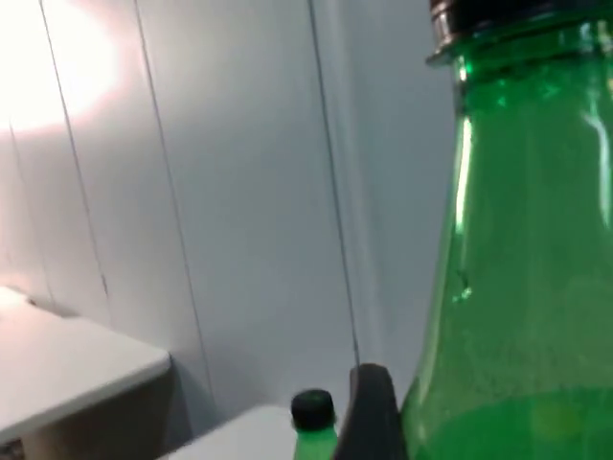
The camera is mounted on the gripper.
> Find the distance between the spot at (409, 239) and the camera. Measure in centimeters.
~64.6 centimeters
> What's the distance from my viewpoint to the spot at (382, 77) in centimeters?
~62.3 centimeters
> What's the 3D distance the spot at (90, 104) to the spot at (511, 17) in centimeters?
~123.8 centimeters
